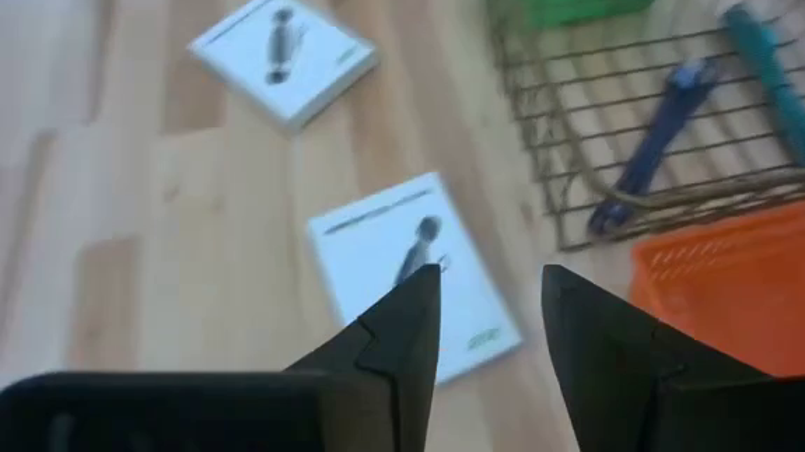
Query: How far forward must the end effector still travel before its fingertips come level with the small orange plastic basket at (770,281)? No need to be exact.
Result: 0.13 m
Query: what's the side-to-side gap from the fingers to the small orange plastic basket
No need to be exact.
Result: 0.18 m to the right
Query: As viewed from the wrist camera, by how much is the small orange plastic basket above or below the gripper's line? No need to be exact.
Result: 0.08 m down
